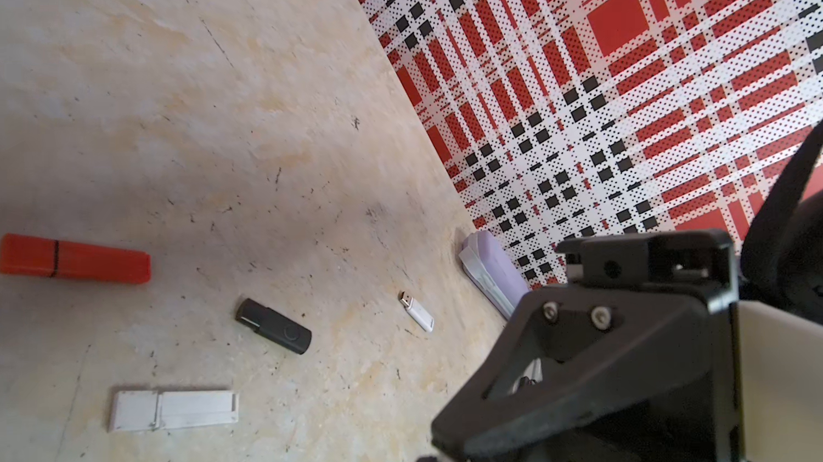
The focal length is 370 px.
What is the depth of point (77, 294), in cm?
18.6
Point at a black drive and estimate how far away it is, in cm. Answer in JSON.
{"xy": [273, 326], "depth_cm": 26.2}
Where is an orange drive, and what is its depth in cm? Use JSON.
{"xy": [73, 266], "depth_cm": 18.4}
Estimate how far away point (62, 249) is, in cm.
18.2
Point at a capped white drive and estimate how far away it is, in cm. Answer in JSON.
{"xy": [173, 410], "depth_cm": 19.7}
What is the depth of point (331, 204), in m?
0.37
